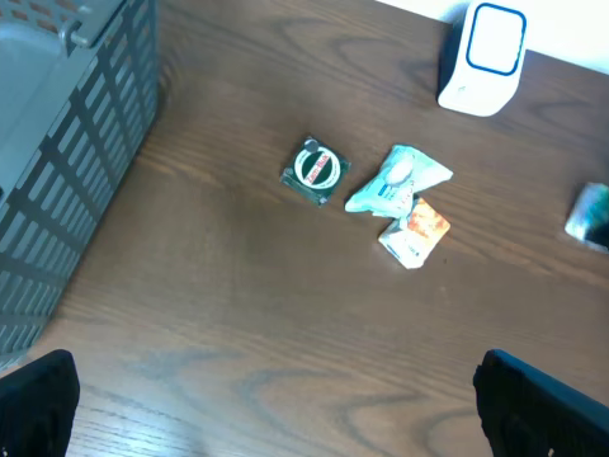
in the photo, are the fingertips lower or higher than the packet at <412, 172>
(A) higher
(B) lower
B

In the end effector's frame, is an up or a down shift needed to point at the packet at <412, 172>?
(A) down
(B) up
A

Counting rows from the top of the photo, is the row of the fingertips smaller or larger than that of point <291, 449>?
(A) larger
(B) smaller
B

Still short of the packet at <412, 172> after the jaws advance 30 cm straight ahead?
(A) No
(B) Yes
B

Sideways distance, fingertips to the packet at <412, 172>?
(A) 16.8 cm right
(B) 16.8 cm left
A

